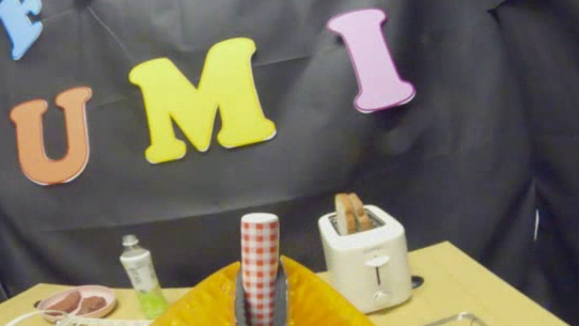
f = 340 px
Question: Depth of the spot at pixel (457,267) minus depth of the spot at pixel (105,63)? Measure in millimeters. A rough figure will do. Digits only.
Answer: -196

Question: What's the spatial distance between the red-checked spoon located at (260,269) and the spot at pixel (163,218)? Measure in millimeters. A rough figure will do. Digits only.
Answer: 796

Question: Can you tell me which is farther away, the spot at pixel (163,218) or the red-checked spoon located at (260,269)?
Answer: spot at pixel (163,218)

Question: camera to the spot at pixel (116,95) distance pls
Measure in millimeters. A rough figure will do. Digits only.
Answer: 805

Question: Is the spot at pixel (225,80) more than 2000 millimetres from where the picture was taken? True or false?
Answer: False

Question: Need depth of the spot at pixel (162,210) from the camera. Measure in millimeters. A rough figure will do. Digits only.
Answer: 834

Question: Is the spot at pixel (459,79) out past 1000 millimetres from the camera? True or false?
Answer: False

